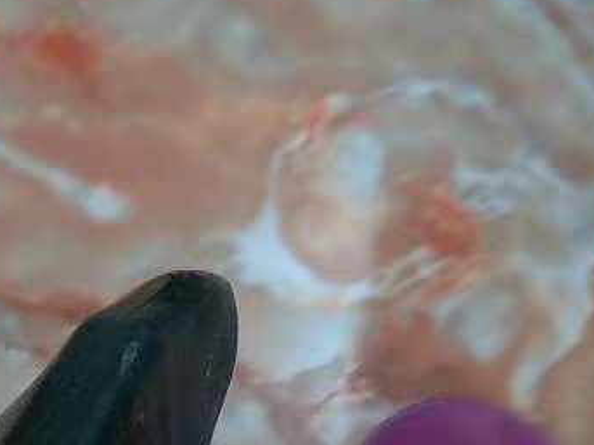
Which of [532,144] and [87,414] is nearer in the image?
[87,414]

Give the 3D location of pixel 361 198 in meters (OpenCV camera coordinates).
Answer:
(0.030, -0.011, 0.330)

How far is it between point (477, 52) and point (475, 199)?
13.5cm

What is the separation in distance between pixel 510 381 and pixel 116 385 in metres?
0.251

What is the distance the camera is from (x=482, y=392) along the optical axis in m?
0.283

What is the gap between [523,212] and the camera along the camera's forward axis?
36.5cm

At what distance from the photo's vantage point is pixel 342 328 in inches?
11.14

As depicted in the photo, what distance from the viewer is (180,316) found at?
86mm

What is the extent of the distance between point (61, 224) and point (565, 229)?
25.0 centimetres

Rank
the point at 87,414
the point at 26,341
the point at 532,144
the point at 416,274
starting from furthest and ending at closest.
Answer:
the point at 532,144
the point at 416,274
the point at 26,341
the point at 87,414

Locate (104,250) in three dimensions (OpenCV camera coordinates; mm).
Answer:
(-69, 10, 269)

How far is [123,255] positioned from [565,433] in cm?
19.2

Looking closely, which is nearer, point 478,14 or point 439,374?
point 439,374

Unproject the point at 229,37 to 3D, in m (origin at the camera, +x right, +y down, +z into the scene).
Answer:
(-0.033, -0.093, 0.369)

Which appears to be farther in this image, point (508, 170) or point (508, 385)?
point (508, 170)

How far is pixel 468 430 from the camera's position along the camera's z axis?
0.181 meters

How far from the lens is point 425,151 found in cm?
36.7

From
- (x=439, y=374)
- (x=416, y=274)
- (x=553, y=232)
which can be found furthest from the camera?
(x=553, y=232)

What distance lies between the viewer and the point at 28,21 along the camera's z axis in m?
0.328

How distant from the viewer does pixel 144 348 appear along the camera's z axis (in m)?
0.076

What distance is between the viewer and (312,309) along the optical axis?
284 millimetres

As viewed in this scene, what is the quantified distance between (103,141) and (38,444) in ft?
0.813

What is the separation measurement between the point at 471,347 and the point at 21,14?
0.243 m
